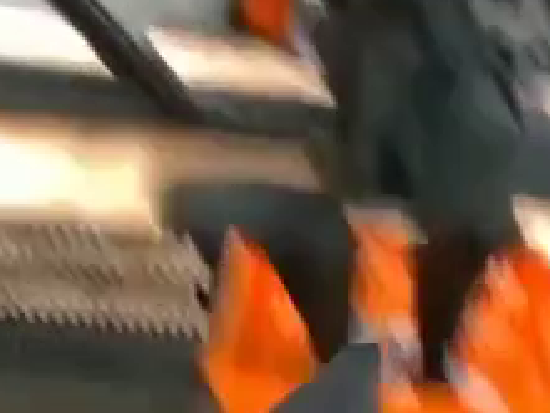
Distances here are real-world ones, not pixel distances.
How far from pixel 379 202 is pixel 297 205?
37mm

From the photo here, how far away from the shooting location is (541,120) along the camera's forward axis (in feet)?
0.80

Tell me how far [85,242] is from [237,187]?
0.436 ft

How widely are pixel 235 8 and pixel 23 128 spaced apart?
84.21 inches

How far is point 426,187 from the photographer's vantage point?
28.2cm

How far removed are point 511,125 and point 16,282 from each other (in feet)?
0.81

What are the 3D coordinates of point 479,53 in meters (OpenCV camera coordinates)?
(0.070, -0.052, 0.270)

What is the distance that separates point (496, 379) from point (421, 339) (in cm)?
7.4

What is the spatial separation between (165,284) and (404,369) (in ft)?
0.41

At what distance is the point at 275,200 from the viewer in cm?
27.0

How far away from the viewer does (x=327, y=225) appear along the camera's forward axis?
0.28m

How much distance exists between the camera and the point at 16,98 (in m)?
0.58

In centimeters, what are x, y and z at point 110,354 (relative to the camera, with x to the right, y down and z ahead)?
(-7.4, 6.9, 38.4)

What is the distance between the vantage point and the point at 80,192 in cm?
50.3

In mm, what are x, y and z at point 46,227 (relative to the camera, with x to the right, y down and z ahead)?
(-100, 10, 378)

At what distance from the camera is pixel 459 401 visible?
0.29 m

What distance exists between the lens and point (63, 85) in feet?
1.98

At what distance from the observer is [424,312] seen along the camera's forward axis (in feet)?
1.05
